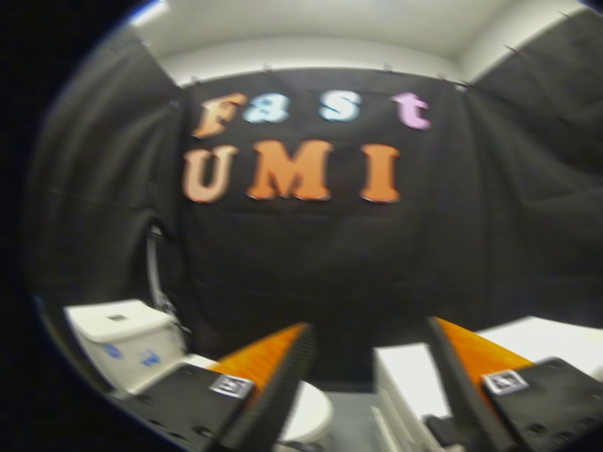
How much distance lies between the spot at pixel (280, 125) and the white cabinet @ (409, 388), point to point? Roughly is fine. 133 centimeters
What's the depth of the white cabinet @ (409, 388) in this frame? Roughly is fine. 28 centimeters
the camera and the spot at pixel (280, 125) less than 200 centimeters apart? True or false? true
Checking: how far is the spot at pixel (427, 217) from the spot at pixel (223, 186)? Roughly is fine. 105 centimeters
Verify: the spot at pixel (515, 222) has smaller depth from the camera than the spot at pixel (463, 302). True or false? true
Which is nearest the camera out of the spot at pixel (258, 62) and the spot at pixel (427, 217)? the spot at pixel (427, 217)
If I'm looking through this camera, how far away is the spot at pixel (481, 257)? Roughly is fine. 96 centimeters
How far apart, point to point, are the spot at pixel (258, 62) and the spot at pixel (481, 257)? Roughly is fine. 204 centimeters
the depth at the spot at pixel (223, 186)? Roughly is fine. 122 centimeters
